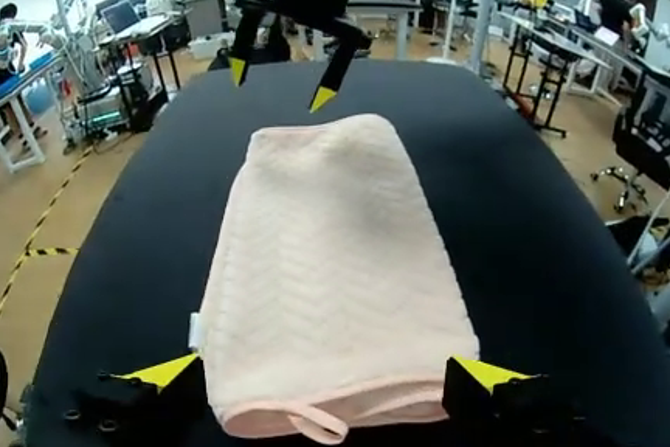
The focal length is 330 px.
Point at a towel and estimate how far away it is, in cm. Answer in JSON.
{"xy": [338, 272], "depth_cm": 27.2}
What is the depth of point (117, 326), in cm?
24.9
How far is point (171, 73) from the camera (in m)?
2.495
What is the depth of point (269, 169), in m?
0.374
